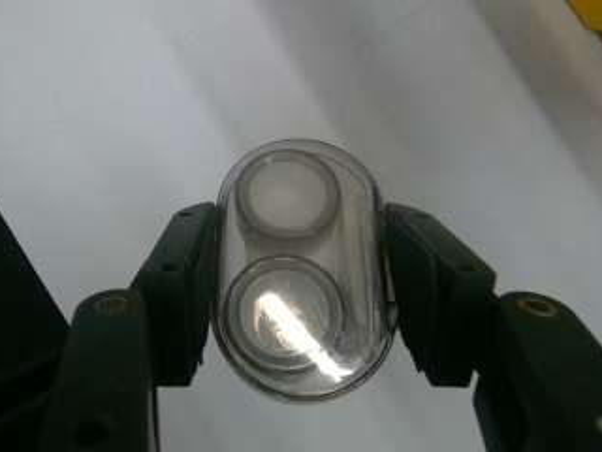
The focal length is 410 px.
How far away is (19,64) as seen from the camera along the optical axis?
0.687 feet

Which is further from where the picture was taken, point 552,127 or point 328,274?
point 552,127

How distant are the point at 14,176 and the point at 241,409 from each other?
0.176m

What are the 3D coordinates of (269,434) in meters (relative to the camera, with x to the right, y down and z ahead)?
(-0.017, 0.111, 0.215)

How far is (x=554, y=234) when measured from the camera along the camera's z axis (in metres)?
0.230

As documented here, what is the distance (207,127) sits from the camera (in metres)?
0.218

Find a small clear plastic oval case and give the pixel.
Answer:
(301, 270)

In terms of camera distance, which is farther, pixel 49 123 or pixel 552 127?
pixel 552 127

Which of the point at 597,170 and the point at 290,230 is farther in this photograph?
the point at 597,170

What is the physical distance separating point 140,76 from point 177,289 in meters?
0.184

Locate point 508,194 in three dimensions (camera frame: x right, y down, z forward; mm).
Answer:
(111, -17, 229)

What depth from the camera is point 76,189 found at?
0.690 feet

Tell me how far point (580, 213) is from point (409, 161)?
0.096m

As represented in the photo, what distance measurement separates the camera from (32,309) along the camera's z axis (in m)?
0.272

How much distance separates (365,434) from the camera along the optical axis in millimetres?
219

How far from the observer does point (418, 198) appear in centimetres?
22.6

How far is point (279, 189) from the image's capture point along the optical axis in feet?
0.294

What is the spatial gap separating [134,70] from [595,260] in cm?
26.9
